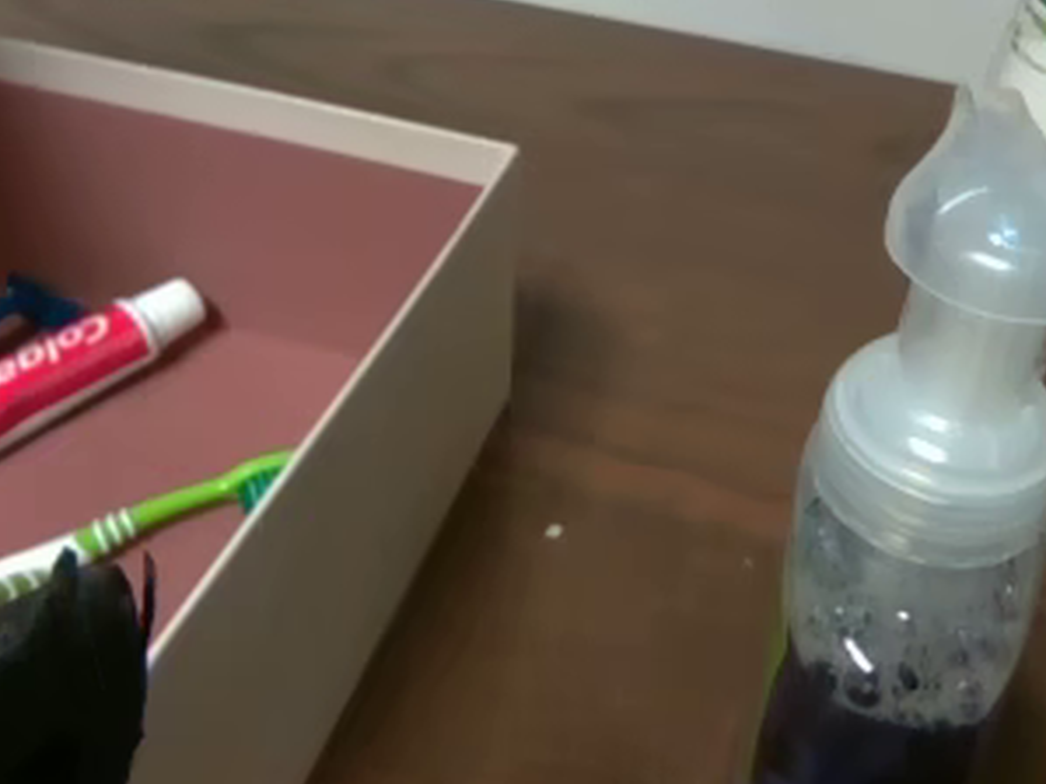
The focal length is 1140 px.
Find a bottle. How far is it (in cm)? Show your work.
Location: (935, 446)
Edges: (804, 468), (1045, 527)
Apparent size = √((1045 - 804)² + (527 - 468)²) = 248 px
True size ≈ 3.9 cm
Depth = focal length × true size / apparent size = 1140 × 3.9 / 248 = 17.9 cm
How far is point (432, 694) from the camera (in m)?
0.277
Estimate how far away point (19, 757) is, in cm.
7.9
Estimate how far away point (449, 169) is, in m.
0.321
